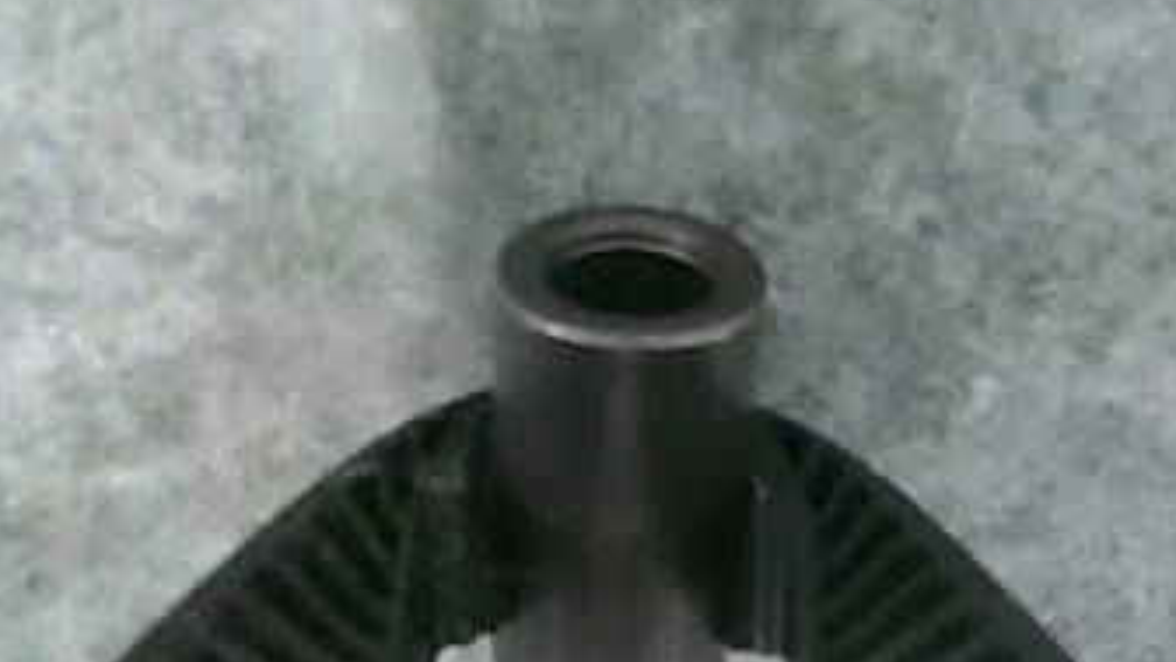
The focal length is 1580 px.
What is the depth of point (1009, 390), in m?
0.13
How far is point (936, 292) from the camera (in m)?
0.13
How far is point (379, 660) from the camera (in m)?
0.10
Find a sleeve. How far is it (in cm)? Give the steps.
Location: (624, 359)
Opposite edges: (497, 467), (749, 474)
Span in the image = sqrt((749 - 497)^2 + (474 - 467)^2) = 252 px
Real span: about 1.8 cm
Distance = focal length * real span / span in the image = 1580 * 1.8 / 252 = 11.3 cm
